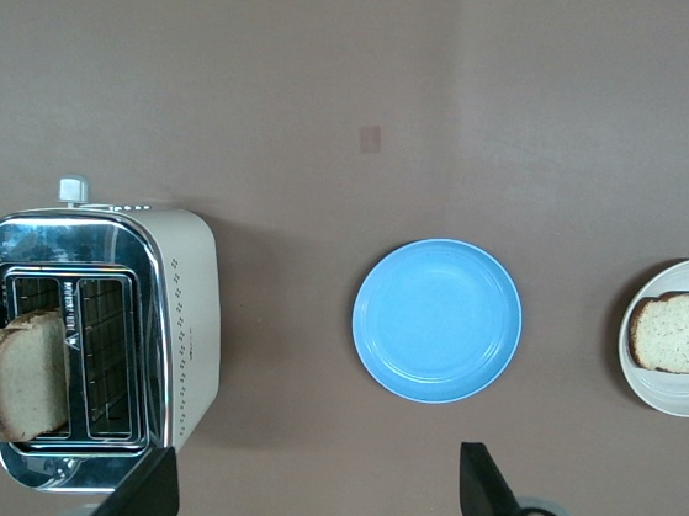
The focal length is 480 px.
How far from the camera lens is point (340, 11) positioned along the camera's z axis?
0.536 metres

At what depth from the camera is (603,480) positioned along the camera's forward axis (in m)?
0.601

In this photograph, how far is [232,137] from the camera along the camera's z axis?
552 millimetres

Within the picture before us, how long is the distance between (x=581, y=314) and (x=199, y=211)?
0.477 meters

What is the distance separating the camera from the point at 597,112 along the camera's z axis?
1.802 ft

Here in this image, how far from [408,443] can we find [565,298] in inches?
10.46

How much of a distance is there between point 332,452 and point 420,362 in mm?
163

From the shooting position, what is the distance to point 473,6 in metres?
0.535

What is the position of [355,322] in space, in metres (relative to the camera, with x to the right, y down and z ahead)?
(0.013, 0.075, 0.556)

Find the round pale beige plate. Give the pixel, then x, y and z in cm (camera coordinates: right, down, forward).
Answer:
[684,397], at (42.2, 17.3, 57.3)

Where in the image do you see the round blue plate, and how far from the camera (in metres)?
(435, 320), 0.570 metres

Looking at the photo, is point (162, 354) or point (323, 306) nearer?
point (162, 354)

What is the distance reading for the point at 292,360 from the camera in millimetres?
583

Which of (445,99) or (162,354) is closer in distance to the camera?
(162,354)

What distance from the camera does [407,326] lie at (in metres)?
0.571

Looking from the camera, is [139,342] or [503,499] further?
[139,342]

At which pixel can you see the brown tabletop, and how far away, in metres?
[571, 85], 0.546 metres

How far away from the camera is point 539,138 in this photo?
55.3 centimetres

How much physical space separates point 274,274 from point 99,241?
0.222 m

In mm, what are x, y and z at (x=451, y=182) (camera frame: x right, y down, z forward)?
(125, -87, 558)
